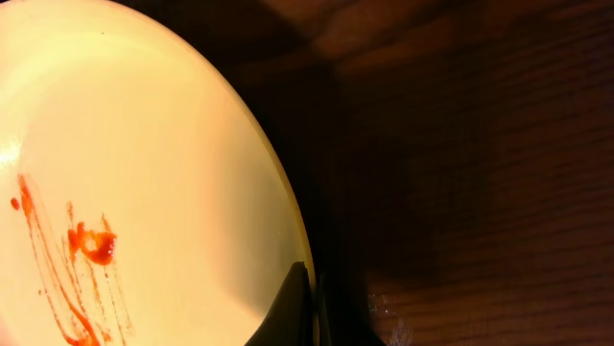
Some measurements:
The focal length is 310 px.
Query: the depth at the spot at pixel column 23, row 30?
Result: I'd estimate 11.6 centimetres.
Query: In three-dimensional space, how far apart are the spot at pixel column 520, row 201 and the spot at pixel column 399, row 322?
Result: That's roughly 6.1 centimetres.
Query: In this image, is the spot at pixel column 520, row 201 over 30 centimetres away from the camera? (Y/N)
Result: N.
